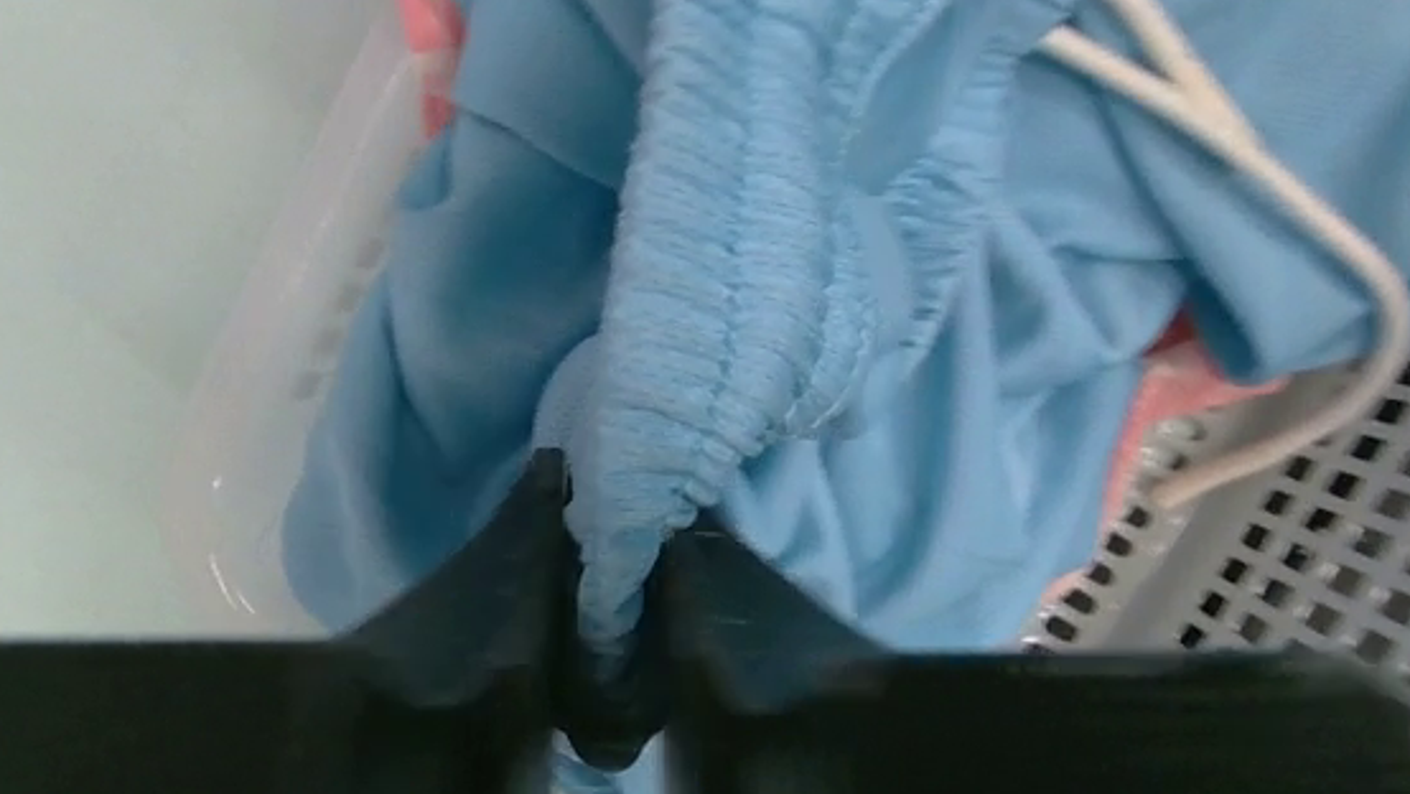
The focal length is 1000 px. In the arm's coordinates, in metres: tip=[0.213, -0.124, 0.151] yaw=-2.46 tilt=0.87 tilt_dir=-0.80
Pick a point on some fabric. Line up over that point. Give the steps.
Fabric: at (762, 227)
Spot straight below the gripper: (609, 473)
Error right in the picture ≈ 0.021 m
Error up in the picture ≈ 0.033 m
Picture right, in the arm's axes = (cos(yaw), sin(yaw)) = (cos(-2.46), sin(-2.46)) = (-0.777, -0.630)
Picture up, in the arm's axes = (-sin(yaw), cos(yaw)) = (0.630, -0.777)
Move = error right · picture right + error up · picture up = 0.021 · (-0.777, -0.630) + 0.033 · (0.630, -0.777) = (0.004, -0.039) m
Target = tip + move = (0.213, -0.124) + (0.004, -0.039) = (0.217, -0.163) m
Distance to move = √(0.004² + (-0.039)²) = 0.039 m
Lined up to begin with (within 0.02 m)? 0.039 ≥ 0.02, so no
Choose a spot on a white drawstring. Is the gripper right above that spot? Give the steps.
White drawstring: at (1187, 95)
Spot straight below the gripper: (609, 473)
Error right in the picture ≈ 0.113 m
Error up in the picture ≈ 0.069 m
Picture right, in the arm's axes = (cos(yaw), sin(yaw)) = (cos(-2.46), sin(-2.46)) = (-0.777, -0.630)
Picture up, in the arm's axes = (-sin(yaw), cos(yaw)) = (0.630, -0.777)
Move = error right · picture right + error up · picture up = 0.113 · (-0.777, -0.630) + 0.069 · (0.630, -0.777) = (-0.044, -0.125) m
Target = tip + move = (0.213, -0.124) + (-0.044, -0.125) = (0.169, -0.249) m
Distance to move = √((-0.044)² + (-0.125)²) = 0.133 m
Lined up (within 0.02 m)? 0.133 ≥ 0.02, so no
